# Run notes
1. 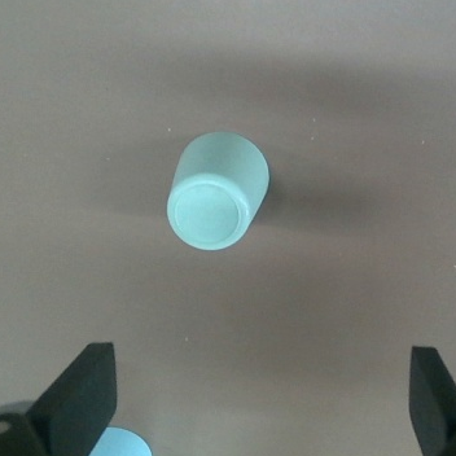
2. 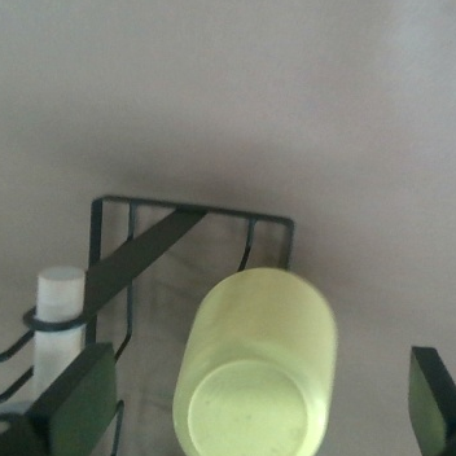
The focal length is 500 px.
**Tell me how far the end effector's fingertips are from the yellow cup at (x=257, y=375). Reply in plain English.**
Roughly 0.029 metres.

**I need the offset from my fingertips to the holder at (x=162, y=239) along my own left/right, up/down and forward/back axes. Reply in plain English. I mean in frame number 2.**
0.066 metres to the left, 0.011 metres up and 0.119 metres forward to reach the holder at (x=162, y=239).

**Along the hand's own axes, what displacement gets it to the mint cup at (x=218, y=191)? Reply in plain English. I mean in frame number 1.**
It needs 0.042 metres to the left, 0.030 metres up and 0.173 metres forward.

